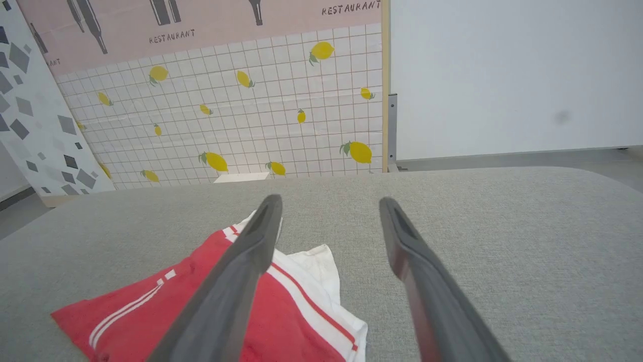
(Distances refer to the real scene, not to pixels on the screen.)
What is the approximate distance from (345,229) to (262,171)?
0.771 m

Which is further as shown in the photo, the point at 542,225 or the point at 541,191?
the point at 541,191

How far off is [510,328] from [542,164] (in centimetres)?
121.9

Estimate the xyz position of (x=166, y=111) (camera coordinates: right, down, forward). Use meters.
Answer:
(-0.598, -0.264, 0.936)

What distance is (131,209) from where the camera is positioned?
0.418m

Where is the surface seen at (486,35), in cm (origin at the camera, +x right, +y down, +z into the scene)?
(58.6, -51.7, 86.2)

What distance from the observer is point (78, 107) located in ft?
3.156

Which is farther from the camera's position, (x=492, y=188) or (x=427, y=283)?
(x=492, y=188)

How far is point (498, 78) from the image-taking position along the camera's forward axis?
0.922m

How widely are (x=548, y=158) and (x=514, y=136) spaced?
0.200 metres

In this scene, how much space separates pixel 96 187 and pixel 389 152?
1393mm

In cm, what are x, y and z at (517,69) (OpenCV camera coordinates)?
(73.1, -41.7, 90.0)

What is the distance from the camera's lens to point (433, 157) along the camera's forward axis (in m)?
1.102

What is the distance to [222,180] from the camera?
101.7 cm

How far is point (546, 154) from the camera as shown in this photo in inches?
40.91

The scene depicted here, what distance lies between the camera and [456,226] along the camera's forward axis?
0.936ft

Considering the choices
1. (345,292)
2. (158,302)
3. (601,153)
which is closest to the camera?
(158,302)

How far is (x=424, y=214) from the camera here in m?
0.310

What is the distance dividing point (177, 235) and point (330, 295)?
0.758 ft

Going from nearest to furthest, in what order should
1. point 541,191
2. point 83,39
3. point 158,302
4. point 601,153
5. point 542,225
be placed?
point 158,302
point 542,225
point 541,191
point 83,39
point 601,153

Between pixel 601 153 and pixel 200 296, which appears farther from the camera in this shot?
pixel 601 153

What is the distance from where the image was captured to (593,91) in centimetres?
90.1

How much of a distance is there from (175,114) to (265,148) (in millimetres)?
366
